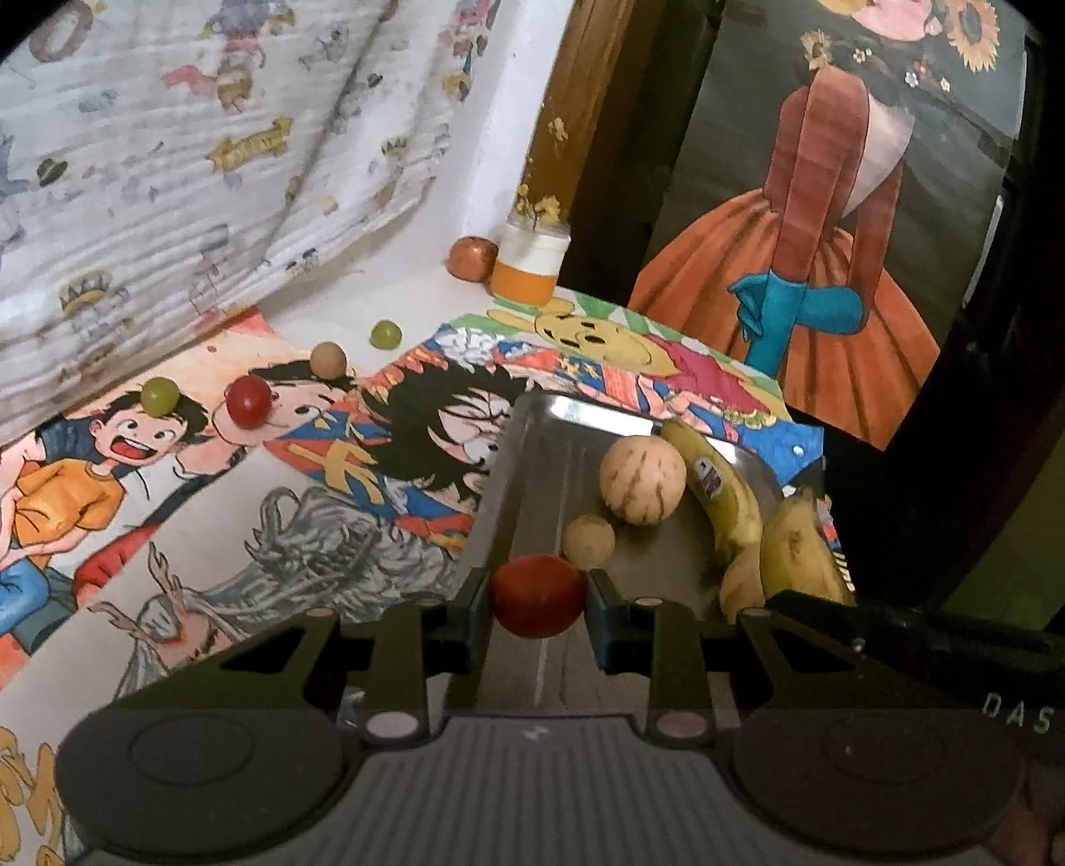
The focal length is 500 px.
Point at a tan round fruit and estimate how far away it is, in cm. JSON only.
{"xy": [641, 473], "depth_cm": 27.1}
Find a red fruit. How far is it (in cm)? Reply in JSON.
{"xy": [538, 593], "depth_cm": 13.9}
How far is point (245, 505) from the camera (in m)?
0.209
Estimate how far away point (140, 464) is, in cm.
21.1
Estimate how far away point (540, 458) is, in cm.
32.2
